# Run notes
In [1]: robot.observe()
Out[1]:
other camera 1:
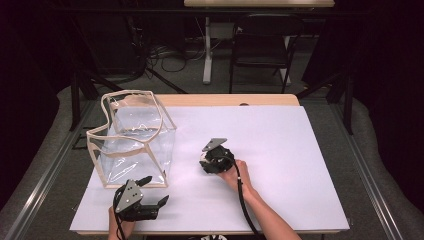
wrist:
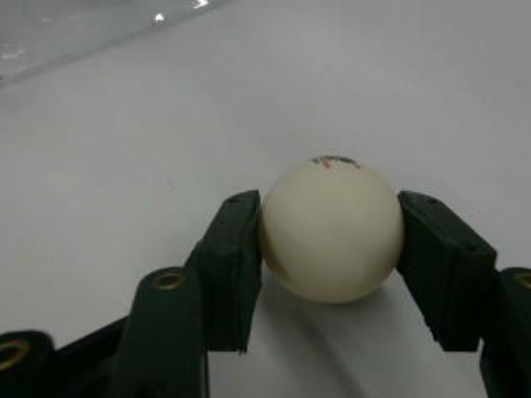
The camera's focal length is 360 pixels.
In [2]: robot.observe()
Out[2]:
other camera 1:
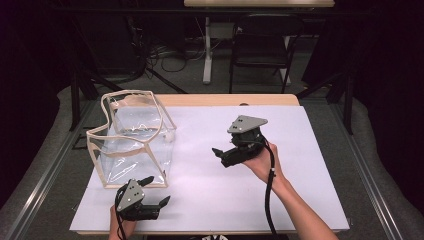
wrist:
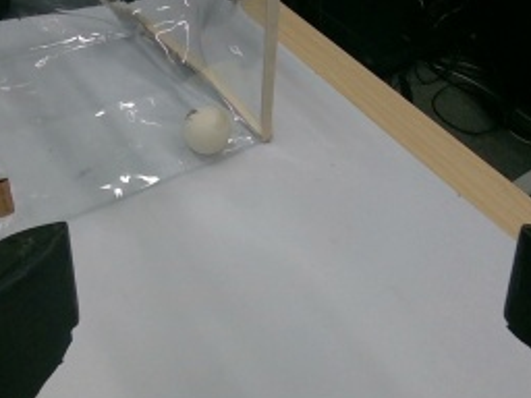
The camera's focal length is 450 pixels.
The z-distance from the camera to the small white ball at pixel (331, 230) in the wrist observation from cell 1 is 2.8 in.
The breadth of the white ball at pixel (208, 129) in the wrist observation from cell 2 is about 1.6 in.
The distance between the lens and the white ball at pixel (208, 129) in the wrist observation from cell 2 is 14.1 in.
